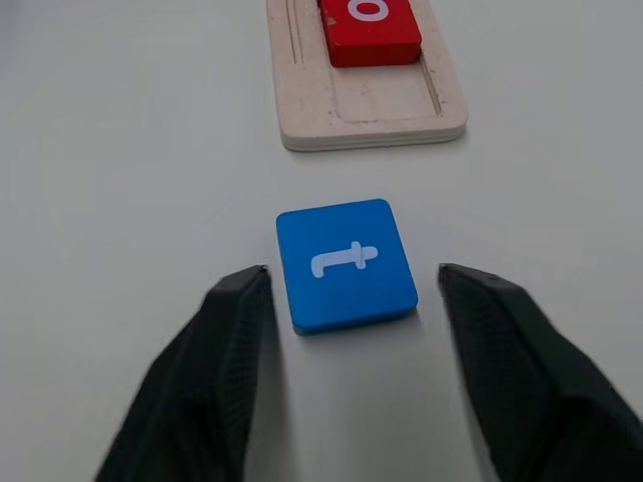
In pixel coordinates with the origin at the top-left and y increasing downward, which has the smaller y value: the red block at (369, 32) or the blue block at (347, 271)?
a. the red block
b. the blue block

a

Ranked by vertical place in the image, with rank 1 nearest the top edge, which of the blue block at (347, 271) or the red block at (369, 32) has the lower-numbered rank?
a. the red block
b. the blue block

a

